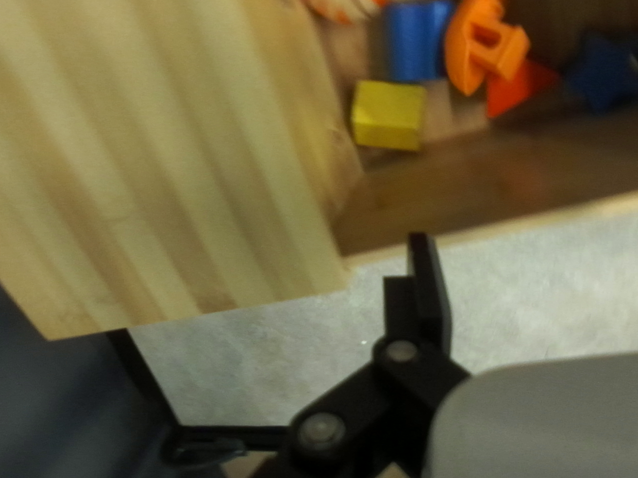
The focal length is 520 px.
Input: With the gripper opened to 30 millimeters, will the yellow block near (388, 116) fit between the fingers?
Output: No
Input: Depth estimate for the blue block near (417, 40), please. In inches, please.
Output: Roughly 11.0 inches.
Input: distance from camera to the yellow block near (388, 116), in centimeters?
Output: Approximately 30.3 centimeters.
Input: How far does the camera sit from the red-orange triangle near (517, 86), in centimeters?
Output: About 29.7 centimeters.
